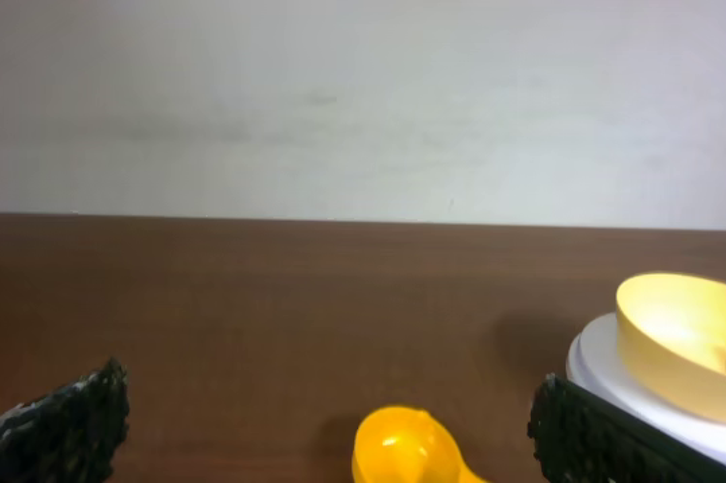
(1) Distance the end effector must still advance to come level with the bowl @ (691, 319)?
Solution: 205 millimetres
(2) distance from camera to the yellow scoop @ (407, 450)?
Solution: 284 millimetres
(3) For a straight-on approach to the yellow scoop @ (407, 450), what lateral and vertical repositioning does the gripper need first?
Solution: right by 46 millimetres / down by 175 millimetres
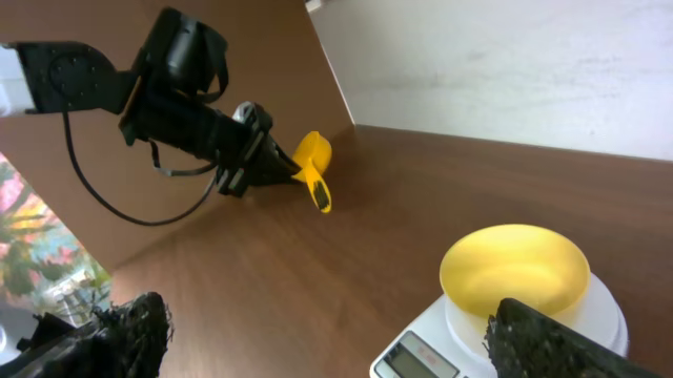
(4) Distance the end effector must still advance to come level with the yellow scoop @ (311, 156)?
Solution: 319 millimetres
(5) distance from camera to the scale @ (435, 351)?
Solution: 327 millimetres
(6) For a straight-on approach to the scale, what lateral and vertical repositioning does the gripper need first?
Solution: right by 97 millimetres / down by 207 millimetres
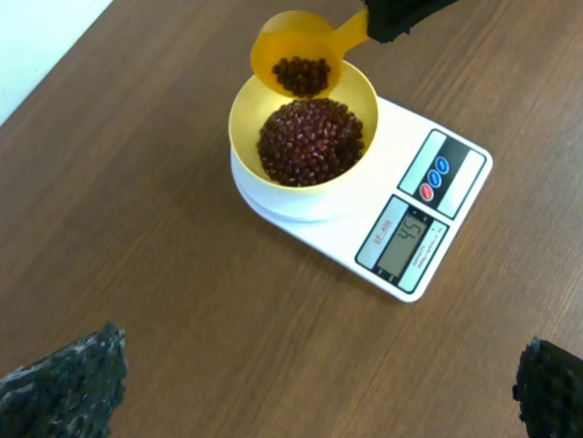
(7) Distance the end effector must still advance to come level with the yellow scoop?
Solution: 232 millimetres
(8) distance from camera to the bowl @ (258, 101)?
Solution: 359 millimetres
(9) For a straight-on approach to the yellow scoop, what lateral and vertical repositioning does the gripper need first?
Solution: left by 21 millimetres / up by 53 millimetres
